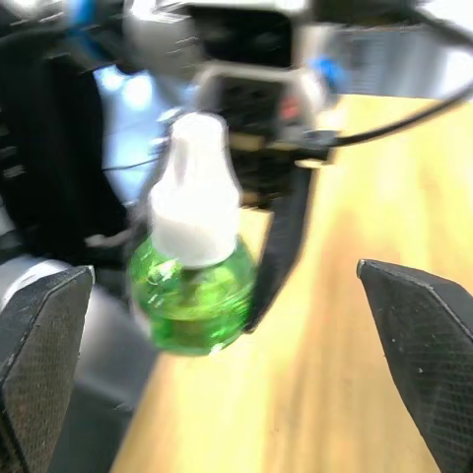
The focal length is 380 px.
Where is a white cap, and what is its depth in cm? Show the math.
Location: (196, 196)
Opposite edges: (195, 112), (195, 267)
Size in pixels = 267 - 112 = 155 px
Actual size ~ 4.4 cm
Distance from the camera = focal length * actual size / size in pixels = 380 * 4.4 / 155 = 10.8 cm
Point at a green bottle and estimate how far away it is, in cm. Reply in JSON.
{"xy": [191, 271], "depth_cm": 11.7}
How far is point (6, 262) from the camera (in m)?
0.39
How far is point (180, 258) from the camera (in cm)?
11.3
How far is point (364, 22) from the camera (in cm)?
13.4
